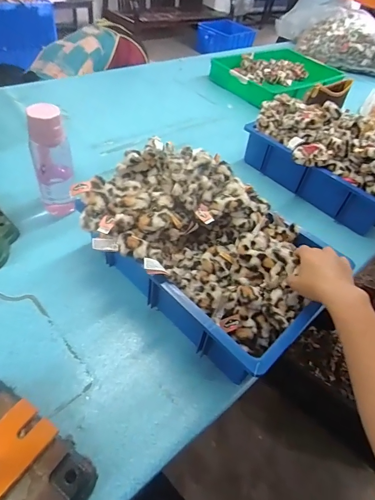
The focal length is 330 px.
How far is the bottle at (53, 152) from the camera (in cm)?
68.7
